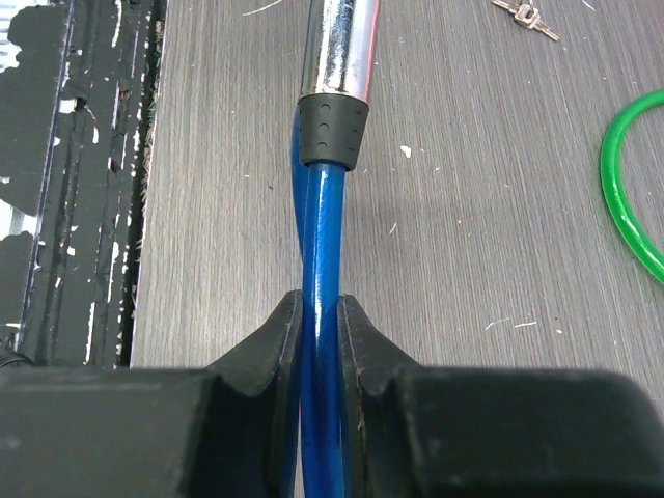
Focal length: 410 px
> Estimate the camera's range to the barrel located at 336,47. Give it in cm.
12.9 centimeters
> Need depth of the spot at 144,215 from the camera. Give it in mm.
285 millimeters
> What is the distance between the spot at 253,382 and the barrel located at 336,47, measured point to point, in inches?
4.2 inches
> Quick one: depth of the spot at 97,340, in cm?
25.9 centimeters
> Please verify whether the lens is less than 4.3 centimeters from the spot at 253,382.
no
